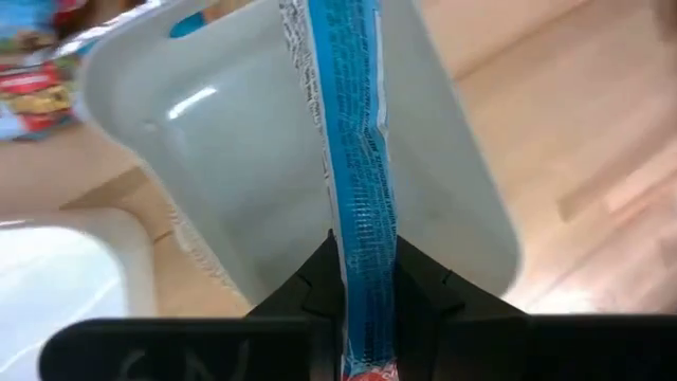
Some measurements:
the surface at column 599, row 134/the surface at column 156, row 258 closer to camera: the surface at column 156, row 258
the surface at column 186, row 59 or the surface at column 398, row 192 nearer camera: the surface at column 186, row 59
deeper of the surface at column 81, row 290 and the surface at column 415, row 273: the surface at column 81, row 290
depth reading for the surface at column 334, row 166: 8.1 cm
distance from the surface at column 415, row 273 to the surface at column 398, row 192: 17.7 cm
the surface at column 599, row 134 → the surface at column 334, row 166 length: 34.5 cm
